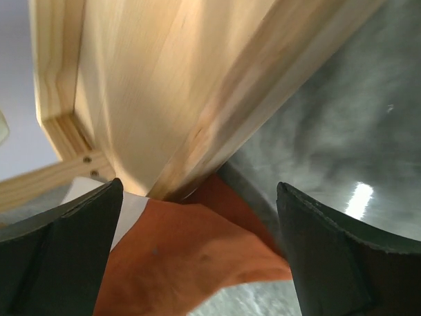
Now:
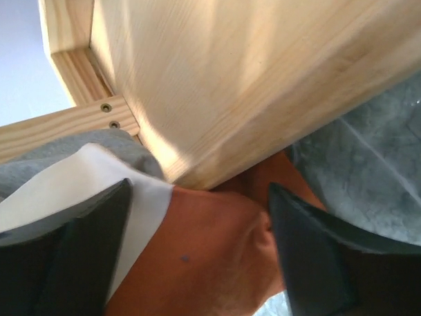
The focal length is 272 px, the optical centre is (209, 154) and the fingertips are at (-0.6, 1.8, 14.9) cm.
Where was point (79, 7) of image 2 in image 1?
[66, 85]
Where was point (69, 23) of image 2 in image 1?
[57, 96]
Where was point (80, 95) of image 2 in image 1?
[66, 153]
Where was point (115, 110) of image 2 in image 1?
[95, 161]
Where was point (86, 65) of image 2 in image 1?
[71, 128]
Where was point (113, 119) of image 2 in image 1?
[93, 168]
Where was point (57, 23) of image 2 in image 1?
[48, 98]
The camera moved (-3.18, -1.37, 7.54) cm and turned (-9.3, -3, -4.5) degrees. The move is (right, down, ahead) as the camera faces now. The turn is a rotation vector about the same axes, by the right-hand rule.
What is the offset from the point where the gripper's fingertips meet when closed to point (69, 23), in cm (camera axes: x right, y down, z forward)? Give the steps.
Match in image 1: (57, 96)
Lens distortion: small, but there's too little parallax to triangulate reliably
Depth by eye ≈ 27.9 cm
Right of the camera ≈ -14.6 cm
Down from the camera ≈ -13.7 cm
Offset = (right, down, depth) - fingertips = (-14.6, -13.7, 27.9) - (-0.6, 1.8, 14.9) = (-14.0, -15.5, 13.0) cm
Between the fingers? no
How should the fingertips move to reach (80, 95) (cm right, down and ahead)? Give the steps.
Match in image 1: (66, 153)
Lens distortion: small
Corrected for the turn = (66, 153) rotated by (9.3, 3, 4.5) degrees = (84, 98)
Shift in x = 84 - 80 = 4 px, too small to triangulate
Depth by eye ≈ 30.2 cm
Right of the camera ≈ -14.5 cm
Down from the camera ≈ -6.6 cm
Offset = (right, down, depth) - fingertips = (-14.5, -6.6, 30.2) - (-0.6, 1.8, 14.9) = (-13.9, -8.4, 15.3) cm
Between the fingers? no
